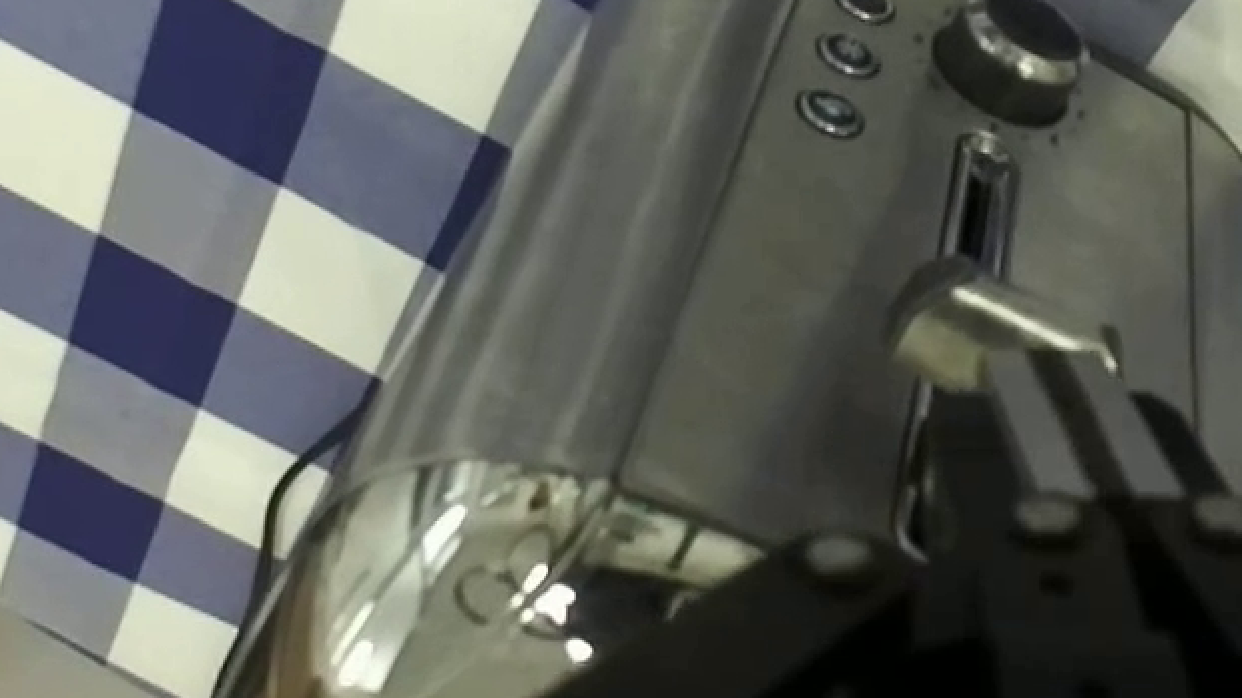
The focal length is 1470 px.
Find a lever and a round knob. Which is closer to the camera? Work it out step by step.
Lever: at (972, 319), depth ≈ 18.7 cm
Round knob: at (1014, 51), depth ≈ 26.0 cm
Compare the depths: 18.7 < 26.0
Closer: lever
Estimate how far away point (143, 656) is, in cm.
49.2
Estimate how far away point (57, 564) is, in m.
0.47
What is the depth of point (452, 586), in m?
0.19
